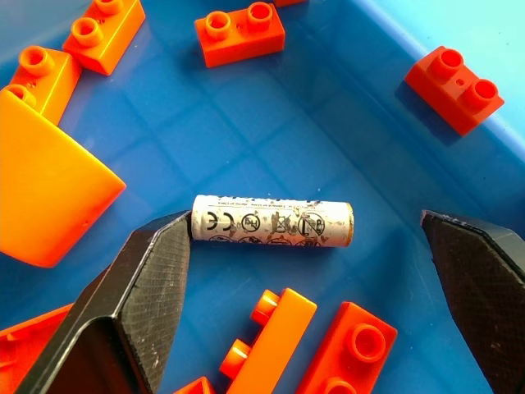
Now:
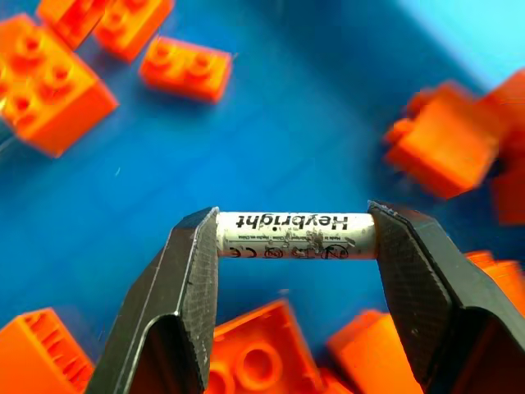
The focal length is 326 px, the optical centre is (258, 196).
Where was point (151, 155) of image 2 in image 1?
out of view
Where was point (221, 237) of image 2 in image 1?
moved
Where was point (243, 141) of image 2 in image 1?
out of view
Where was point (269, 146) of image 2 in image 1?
out of view
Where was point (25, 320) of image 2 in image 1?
out of view
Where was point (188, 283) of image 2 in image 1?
on the gripper
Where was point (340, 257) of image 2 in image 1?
moved
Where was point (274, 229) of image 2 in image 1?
moved
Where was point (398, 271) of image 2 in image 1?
on the gripper
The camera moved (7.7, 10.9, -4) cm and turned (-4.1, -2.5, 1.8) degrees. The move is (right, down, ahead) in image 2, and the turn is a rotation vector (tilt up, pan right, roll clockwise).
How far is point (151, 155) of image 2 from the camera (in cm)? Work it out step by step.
In image 1: out of view, so can't triangulate
Depth ≈ 12.7 cm
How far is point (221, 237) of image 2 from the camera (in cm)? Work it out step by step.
In image 1: it moved, so can't triangulate
Depth ≈ 9.8 cm
